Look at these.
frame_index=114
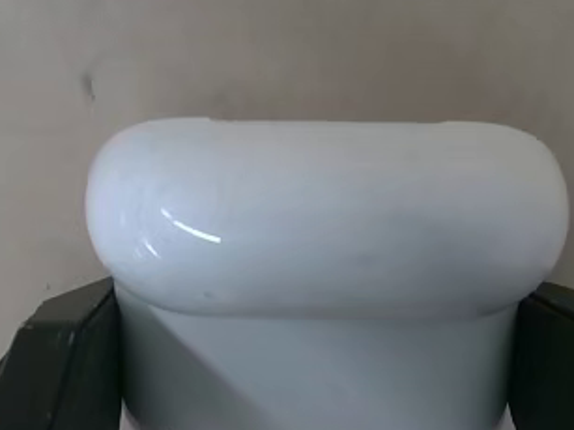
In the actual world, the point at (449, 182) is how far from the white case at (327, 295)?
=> approximately 0.7 inches
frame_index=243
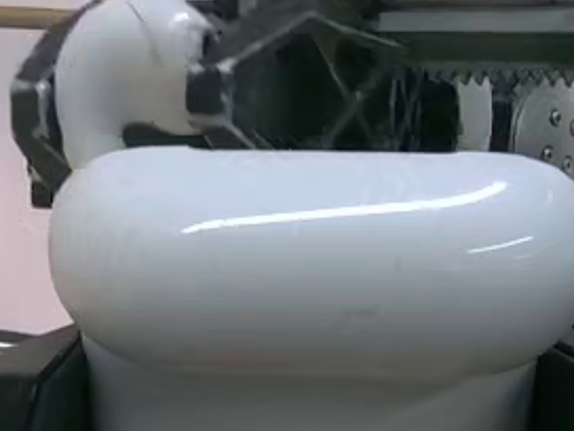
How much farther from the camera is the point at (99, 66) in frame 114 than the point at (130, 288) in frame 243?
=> 0.9 inches
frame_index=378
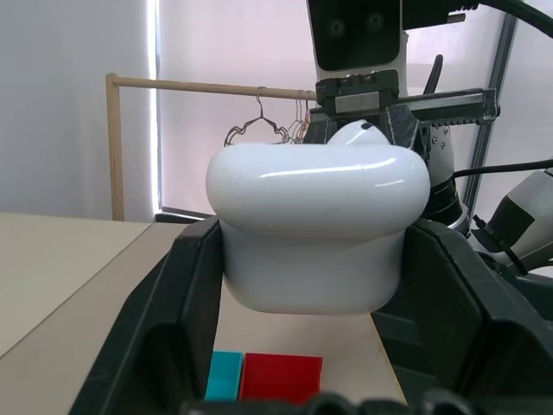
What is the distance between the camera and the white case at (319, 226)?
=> approximately 3.2 inches
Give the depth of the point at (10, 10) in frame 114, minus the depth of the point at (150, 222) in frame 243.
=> 0.8 inches
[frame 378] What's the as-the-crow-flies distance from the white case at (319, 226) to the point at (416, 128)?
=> approximately 2.8 inches
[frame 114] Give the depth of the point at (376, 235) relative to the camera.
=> approximately 3.0 inches
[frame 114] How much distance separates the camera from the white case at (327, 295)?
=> approximately 3.1 inches
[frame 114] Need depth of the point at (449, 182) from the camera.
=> approximately 3.0 inches
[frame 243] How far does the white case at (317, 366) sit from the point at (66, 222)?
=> approximately 1.1 inches
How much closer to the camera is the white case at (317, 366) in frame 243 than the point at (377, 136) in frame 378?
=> 1.1 inches
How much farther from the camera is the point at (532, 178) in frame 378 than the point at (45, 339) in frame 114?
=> 9.2 inches
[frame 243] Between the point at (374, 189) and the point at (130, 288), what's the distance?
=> approximately 1.0 inches
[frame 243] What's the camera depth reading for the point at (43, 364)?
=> approximately 3.3 inches
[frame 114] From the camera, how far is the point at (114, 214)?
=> approximately 3.1 inches
